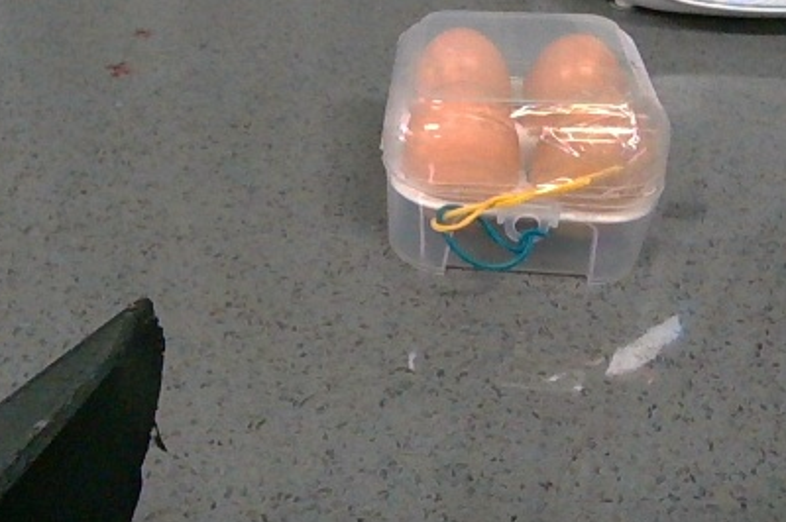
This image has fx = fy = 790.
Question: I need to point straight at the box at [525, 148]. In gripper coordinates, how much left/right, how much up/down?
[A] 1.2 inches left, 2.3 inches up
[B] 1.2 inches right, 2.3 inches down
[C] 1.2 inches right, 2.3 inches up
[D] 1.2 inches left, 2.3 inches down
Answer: B

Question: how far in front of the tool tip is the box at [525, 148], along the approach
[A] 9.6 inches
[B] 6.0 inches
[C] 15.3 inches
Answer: B

